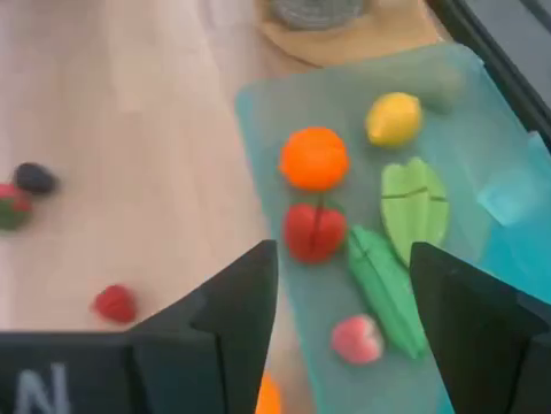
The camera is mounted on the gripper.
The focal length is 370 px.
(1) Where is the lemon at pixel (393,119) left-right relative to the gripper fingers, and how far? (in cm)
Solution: Right 5.6 centimetres
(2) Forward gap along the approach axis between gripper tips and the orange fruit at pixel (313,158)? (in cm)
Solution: 17.3 centimetres
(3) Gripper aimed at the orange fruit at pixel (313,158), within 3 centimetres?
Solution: Yes
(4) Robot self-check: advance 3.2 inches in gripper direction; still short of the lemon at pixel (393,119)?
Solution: Yes
